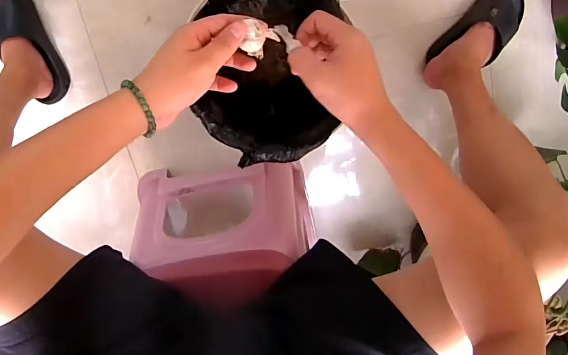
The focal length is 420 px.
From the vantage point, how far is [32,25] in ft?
2.118

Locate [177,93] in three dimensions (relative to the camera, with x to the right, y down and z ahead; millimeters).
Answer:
(-91, -72, 341)

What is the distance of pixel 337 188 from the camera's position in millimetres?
1230

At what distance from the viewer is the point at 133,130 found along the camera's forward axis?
33.6cm

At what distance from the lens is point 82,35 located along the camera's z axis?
688mm

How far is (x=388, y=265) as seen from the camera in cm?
96.6

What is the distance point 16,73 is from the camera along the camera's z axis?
0.579 meters

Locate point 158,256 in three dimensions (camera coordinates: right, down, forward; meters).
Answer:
(-0.185, 0.123, 0.604)

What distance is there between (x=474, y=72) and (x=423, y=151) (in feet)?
1.361

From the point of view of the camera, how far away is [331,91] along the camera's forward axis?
36.6 centimetres

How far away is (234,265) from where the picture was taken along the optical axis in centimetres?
56.2

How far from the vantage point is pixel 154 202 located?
732 millimetres

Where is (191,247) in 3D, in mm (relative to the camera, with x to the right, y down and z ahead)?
(-139, 109, 625)
